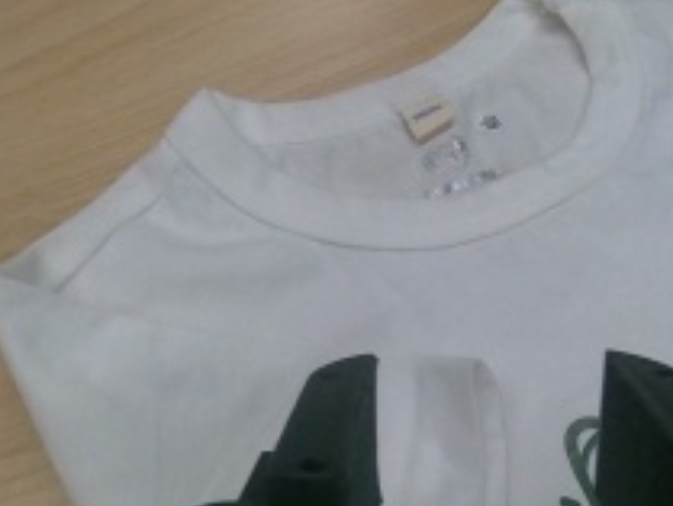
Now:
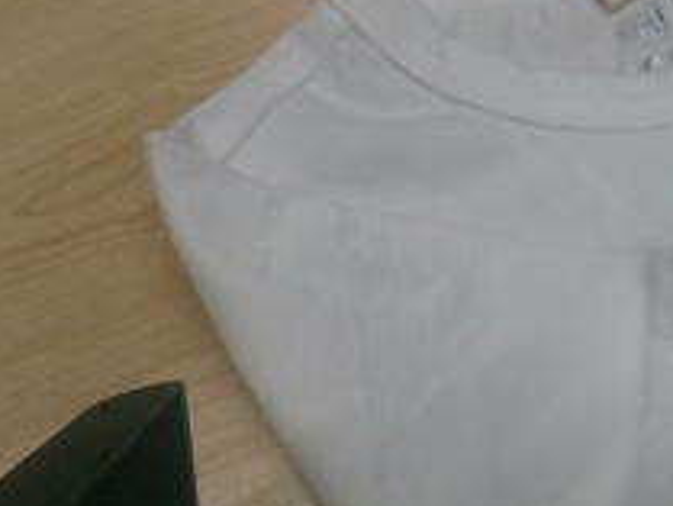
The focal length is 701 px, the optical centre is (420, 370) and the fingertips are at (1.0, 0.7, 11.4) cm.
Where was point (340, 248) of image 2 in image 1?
[150, 361]
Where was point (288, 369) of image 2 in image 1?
[96, 464]
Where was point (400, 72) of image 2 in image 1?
[226, 201]
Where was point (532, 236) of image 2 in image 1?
[323, 346]
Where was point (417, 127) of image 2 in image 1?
[236, 249]
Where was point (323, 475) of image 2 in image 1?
out of view
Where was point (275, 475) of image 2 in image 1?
out of view
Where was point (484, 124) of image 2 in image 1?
[295, 246]
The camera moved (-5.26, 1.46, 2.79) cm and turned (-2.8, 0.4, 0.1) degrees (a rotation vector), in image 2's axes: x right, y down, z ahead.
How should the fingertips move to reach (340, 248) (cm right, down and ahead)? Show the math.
Match in image 1: (150, 361)
Lens distortion: small
With the camera's turn undone = (150, 361) rotated by (2.8, -0.4, -0.1) degrees = (144, 327)
Parallax in x = 144 - 340 = -196 px
Pixels from centre = 144 - 420 = -276 px
Depth = (focal length * move right - pixels from centre * move ahead) / parallax = (701 * (-5.26) - (-276) * 2.79) / (-196) = (-3687.26 - (-770.04)) / (-196) = -2917.22 / (-196) = 14.9 cm
Right of the camera = (x - centre x) * depth / focal length = (340 - 420) * 14.9 / 701 = -1.7 cm
Down from the camera = (y - centre y) * depth / focal length = (248 - 370) * 14.9 / 701 = -2.6 cm
From the fingertips = (right, down, depth) - fingertips = (-1.7, -2.6, 14.9) - (1.0, 0.7, 11.4) = (-2.7, -3.3, 3.5) cm
Is that point where the fingertips would close? no
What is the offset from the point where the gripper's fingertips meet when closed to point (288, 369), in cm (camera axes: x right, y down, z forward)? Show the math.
Match in image 1: (96, 464)
Lens distortion: small
With the camera's turn undone = (96, 464) rotated by (2.8, -0.4, -0.1) degrees = (92, 430)
Parallax in x = 92 - 288 = -196 px
Pixels from centre = 92 - 420 = -328 px
Depth = (focal length * move right - pixels from centre * move ahead) / parallax = (701 * (-5.26) - (-328) * 2.79) / (-196) = (-3687.26 - (-915.12)) / (-196) = -2772.14 / (-196) = 14.1 cm
Right of the camera = (x - centre x) * depth / focal length = (288 - 420) * 14.1 / 701 = -2.7 cm
Down from the camera = (y - centre y) * depth / focal length = (369 - 370) * 14.1 / 701 = 0.0 cm
From the fingertips = (right, down, depth) - fingertips = (-2.7, 0.0, 14.1) - (1.0, 0.7, 11.4) = (-3.7, -0.7, 2.7) cm
Is that point where the fingertips would close? no
